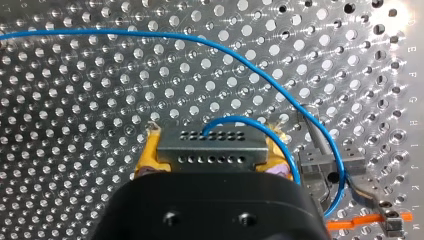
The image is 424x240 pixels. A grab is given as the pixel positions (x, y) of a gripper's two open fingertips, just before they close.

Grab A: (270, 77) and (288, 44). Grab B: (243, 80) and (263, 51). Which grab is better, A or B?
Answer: B

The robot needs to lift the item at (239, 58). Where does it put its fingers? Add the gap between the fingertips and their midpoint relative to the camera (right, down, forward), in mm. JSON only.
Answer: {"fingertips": [[239, 77], [255, 48]], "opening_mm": 27, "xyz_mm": [31, -51, 255]}

